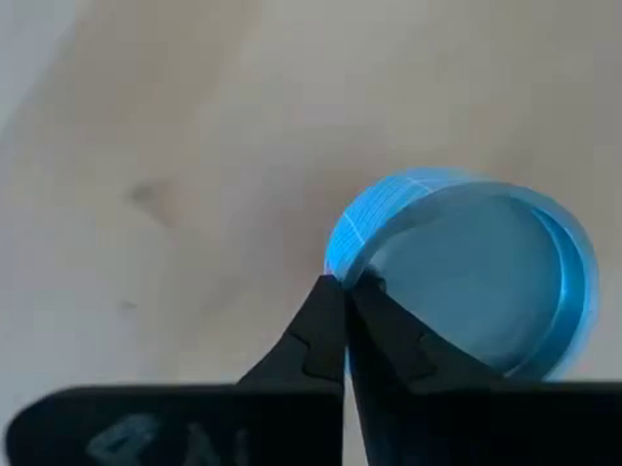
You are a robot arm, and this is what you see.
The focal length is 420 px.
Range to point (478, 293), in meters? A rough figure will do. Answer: 0.12 m
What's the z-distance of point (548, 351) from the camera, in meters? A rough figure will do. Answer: 0.12 m
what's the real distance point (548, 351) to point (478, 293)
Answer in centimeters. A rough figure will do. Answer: 3 cm
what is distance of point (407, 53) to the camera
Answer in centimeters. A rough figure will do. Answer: 14 cm
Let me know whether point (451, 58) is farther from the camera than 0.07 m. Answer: yes
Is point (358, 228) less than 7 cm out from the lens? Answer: no
